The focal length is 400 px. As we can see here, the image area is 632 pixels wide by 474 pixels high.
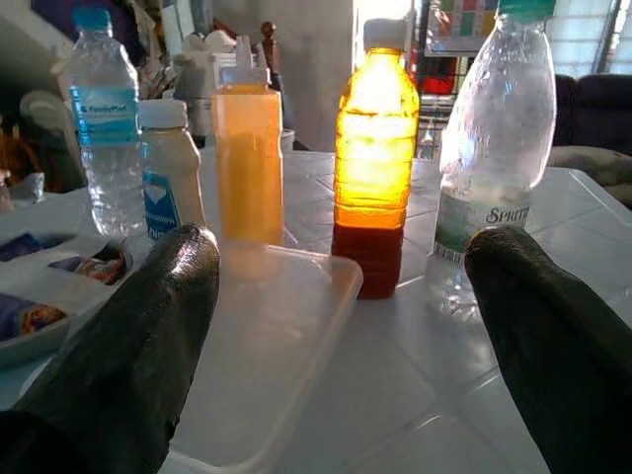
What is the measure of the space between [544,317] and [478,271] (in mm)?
25

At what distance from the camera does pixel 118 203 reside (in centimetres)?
40.3

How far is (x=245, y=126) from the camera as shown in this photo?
0.32m

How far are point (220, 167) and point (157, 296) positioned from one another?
27.6cm

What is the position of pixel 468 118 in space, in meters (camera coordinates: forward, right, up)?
(0.269, 0.102, 0.076)

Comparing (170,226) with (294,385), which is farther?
(170,226)

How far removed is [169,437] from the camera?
0.07 m

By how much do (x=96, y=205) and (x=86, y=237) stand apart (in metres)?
0.07

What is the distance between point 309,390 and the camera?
224 mm

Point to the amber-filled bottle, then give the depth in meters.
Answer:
(372, 159), 0.294 meters

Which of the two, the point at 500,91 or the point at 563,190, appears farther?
the point at 563,190

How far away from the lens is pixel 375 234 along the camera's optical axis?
1.026ft

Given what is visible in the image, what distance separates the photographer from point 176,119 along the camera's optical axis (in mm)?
336

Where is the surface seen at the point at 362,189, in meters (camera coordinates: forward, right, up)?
(0.304, 0.036, 0.033)

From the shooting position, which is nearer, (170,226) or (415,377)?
(415,377)

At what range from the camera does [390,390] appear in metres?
0.23

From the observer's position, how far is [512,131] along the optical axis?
0.25 meters

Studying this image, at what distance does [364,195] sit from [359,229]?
28mm
